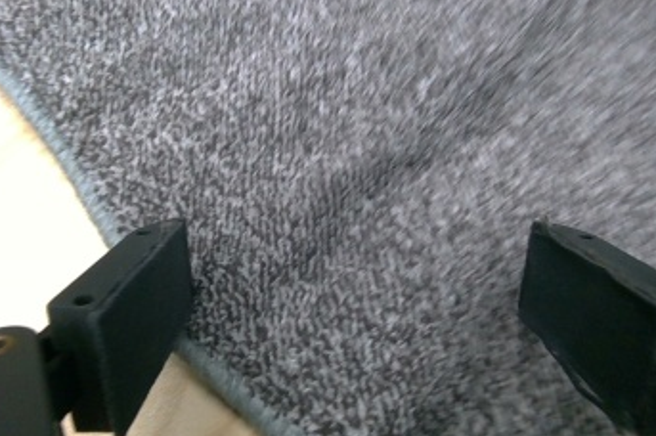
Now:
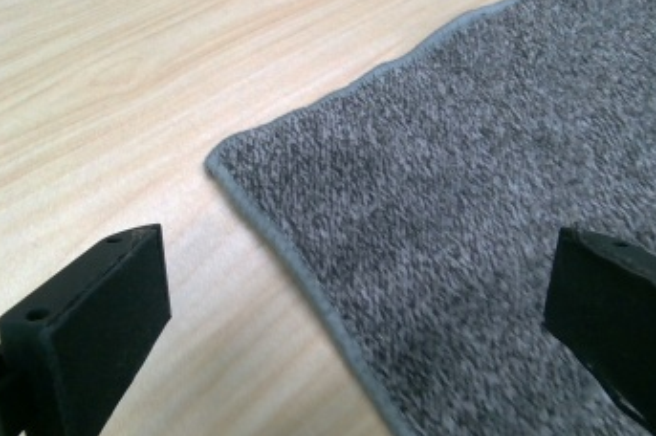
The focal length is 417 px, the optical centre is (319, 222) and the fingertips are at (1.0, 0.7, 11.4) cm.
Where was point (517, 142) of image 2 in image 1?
out of view
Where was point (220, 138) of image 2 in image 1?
out of view
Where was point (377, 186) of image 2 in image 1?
[137, 32]
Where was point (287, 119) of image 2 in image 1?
out of view
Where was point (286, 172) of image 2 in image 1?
[33, 27]
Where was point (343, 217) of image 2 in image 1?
[94, 63]
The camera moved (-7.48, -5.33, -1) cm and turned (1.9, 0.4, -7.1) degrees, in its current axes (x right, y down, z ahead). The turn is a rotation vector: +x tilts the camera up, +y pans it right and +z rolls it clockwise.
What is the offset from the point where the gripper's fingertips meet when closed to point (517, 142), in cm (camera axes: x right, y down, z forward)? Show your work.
Same point in image 1: out of view, so can't triangulate
Depth by eye ≈ 16.4 cm
Right of the camera = (x - centre x) · depth / focal length = (517 - 319) · 16.4 / 417 = 7.8 cm
Down from the camera = (y - centre y) · depth / focal length = (142 - 222) · 16.4 / 417 = -3.1 cm
From the fingertips = (right, down, depth) - fingertips = (7.8, -3.1, 16.4) - (1.0, 0.7, 11.4) = (6.8, -3.8, 5.0) cm
Between the fingers? no
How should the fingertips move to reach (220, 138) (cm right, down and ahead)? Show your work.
Same point in image 1: out of view, so can't triangulate
Depth by eye ≈ 15.2 cm
Right of the camera = (x - centre x) · depth / focal length = (220 - 319) · 15.2 / 417 = -3.6 cm
Down from the camera = (y - centre y) · depth / focal length = (138 - 222) · 15.2 / 417 = -3.1 cm
From the fingertips = (right, down, depth) - fingertips = (-3.6, -3.1, 15.2) - (1.0, 0.7, 11.4) = (-4.6, -3.8, 3.8) cm
Between the fingers? no
